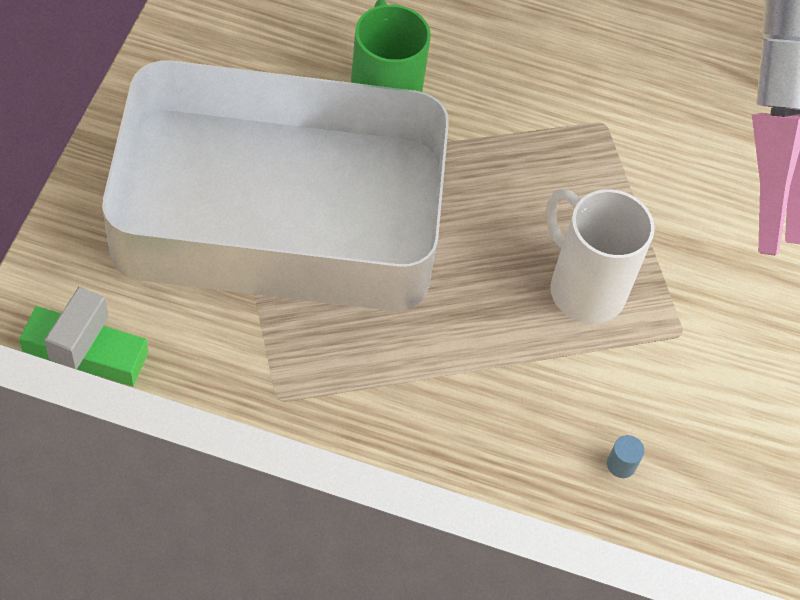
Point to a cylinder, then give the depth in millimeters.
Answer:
(625, 456), 1269 millimeters

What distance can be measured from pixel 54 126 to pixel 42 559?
5.790ft

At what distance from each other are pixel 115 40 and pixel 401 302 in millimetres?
1486

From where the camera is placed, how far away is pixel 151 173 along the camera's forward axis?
1.415 metres

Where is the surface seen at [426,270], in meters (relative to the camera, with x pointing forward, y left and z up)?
(1.323, -0.024, 0.027)

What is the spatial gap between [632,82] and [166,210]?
504 millimetres

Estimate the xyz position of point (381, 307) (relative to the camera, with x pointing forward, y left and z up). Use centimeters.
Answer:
(135.8, 1.7, -0.7)

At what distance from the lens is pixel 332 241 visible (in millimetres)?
1392

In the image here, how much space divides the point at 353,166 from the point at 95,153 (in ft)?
0.822

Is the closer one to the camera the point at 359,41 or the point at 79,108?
the point at 359,41

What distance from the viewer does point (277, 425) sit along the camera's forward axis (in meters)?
1.292

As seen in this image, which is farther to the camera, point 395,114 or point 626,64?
point 626,64

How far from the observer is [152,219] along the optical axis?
138.8cm

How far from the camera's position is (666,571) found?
2.204 feet

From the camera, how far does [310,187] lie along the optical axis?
1423 mm

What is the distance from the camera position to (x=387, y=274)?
1309 millimetres

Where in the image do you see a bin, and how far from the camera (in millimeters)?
(277, 185), 1421 millimeters

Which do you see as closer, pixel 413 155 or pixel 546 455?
pixel 546 455

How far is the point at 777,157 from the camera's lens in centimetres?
106.8
